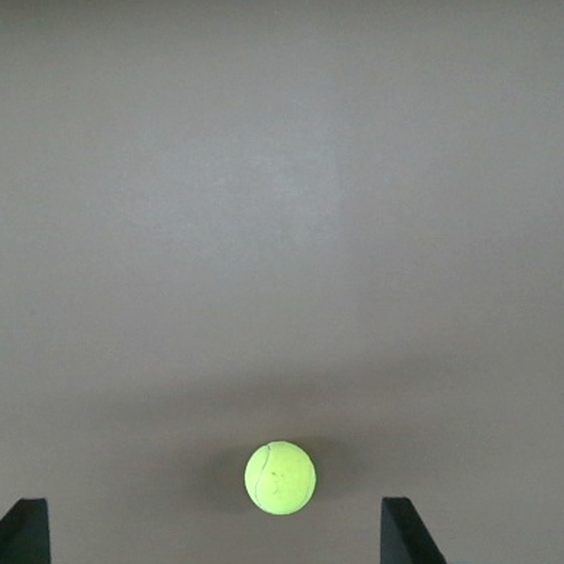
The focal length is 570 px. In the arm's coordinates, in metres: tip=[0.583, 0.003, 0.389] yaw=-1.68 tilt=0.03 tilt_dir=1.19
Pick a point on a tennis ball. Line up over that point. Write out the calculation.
Tennis ball: pixel (279, 472)
Where the gripper would land: (255, 328)
Gap right in the image ≈ 0.020 m
Gap up in the image ≈ -0.122 m
Image right, in the arm's axes = (cos(yaw), sin(yaw)) = (cos(-1.68), sin(-1.68)) = (-0.109, -0.994)
Image up, in the arm's axes = (-sin(yaw), cos(yaw)) = (0.994, -0.109)
Move = gap right × image right + gap up × image up = 0.020 × (-0.109, -0.994) + (-0.122) × (0.994, -0.109) = (-0.123, -0.007) m
Goal = tip + move = (0.583, 0.003) + (-0.123, -0.007) = (0.460, -0.004) m
Length of the move = √((-0.123)² + (-0.007)²) = 0.123 m
Lined up before the move (within 0.02 m)? 0.123 ≥ 0.02, so no
